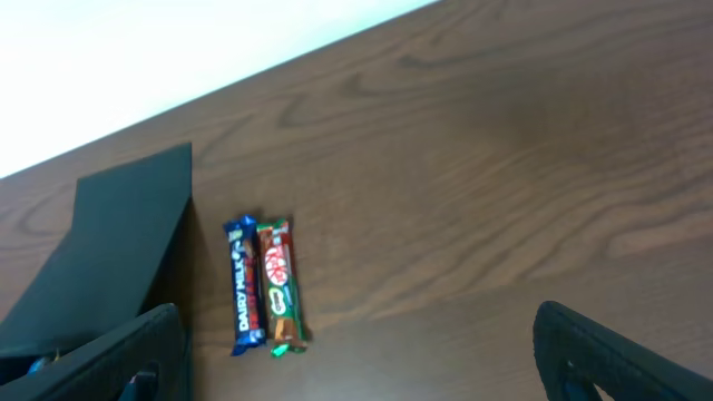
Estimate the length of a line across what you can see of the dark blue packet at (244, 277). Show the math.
Real size ≈ 14.0 cm
Endpoints: (241, 218), (249, 348)
Size in the image = √((249 − 241)² + (348 − 218)²) = 130 px
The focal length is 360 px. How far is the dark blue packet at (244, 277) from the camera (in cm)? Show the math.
Distance from the camera = focal length × real size ÷ size in the image = 360 × 14.0 ÷ 130 = 38.8 cm
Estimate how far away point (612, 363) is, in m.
0.066
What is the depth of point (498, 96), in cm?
39.1
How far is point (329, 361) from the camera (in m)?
0.356
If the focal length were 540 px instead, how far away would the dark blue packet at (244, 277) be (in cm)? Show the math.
Distance from the camera = focal length × real size ÷ size in the image = 540 × 14.0 ÷ 130 = 58.2 cm
